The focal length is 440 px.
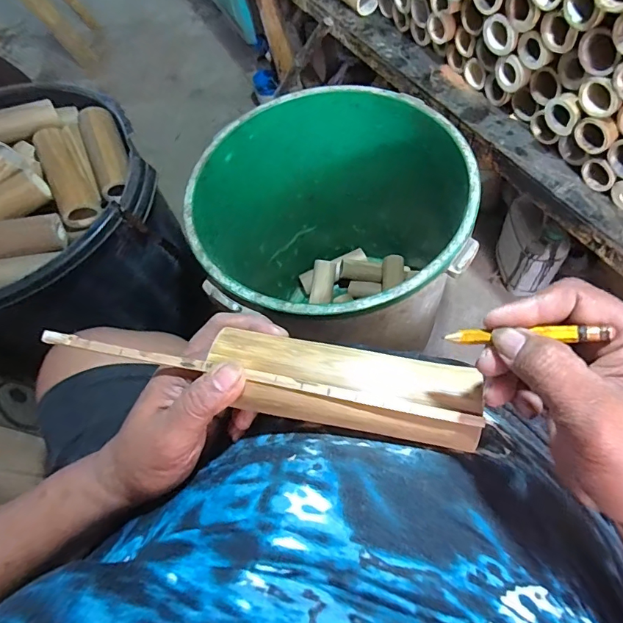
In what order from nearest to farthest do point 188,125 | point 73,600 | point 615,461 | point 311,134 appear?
1. point 615,461
2. point 73,600
3. point 311,134
4. point 188,125

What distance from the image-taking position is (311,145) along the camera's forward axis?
88.7cm

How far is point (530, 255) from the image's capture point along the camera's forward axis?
93.5 centimetres

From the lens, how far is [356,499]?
0.269m

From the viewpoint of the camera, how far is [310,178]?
37.44 inches

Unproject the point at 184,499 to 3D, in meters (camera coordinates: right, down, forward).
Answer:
(-0.077, 0.117, 0.305)

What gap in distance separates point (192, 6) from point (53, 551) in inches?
89.38

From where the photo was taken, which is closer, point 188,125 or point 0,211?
point 0,211

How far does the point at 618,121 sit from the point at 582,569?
52.3cm

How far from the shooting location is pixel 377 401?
27.6 centimetres

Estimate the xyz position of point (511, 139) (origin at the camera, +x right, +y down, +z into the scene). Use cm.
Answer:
(32.5, -27.7, 65.6)

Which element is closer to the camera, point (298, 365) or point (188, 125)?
point (298, 365)

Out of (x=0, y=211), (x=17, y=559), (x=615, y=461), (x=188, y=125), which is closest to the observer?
(x=615, y=461)

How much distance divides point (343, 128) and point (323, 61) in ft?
2.194

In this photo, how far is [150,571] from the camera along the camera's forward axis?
10.18 inches

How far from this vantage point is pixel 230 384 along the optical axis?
0.288 m

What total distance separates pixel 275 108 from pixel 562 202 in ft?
1.710

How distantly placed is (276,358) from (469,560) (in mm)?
157

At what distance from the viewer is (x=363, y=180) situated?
38.07 inches

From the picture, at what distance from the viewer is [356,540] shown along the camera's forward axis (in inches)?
9.94

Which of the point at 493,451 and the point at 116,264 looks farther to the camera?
the point at 116,264

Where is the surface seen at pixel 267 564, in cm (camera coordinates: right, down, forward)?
(-2.0, 12.9, 24.9)

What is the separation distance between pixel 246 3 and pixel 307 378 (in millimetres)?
1358
